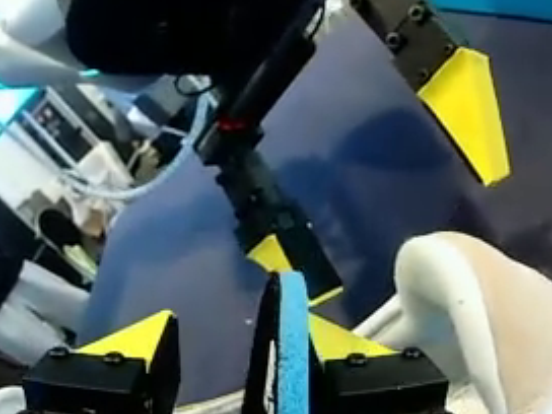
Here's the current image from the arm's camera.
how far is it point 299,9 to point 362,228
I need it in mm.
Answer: 192 millimetres
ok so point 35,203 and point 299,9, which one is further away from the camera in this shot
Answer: Point 35,203
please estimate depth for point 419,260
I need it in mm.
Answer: 96 millimetres
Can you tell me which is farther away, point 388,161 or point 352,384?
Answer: Point 388,161
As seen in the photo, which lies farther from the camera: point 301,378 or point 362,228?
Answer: Point 362,228
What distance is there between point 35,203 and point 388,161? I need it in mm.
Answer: 3459 millimetres
